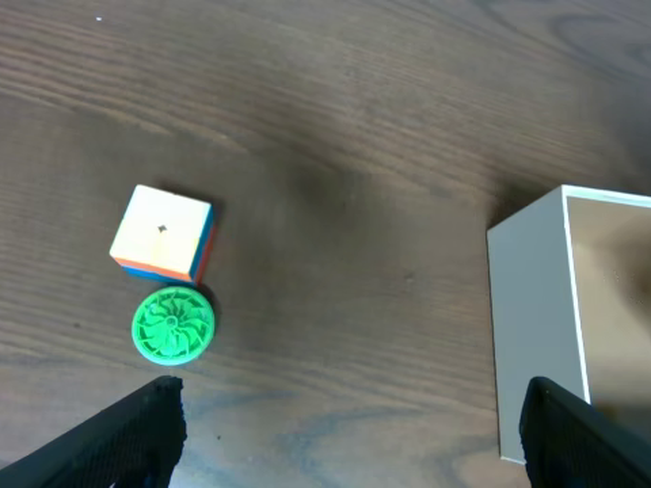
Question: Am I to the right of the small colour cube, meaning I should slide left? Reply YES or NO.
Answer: YES

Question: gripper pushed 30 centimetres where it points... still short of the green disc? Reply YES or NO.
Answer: NO

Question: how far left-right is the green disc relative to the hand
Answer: Left: 11.4 centimetres

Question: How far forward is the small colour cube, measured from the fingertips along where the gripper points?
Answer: 17.7 centimetres

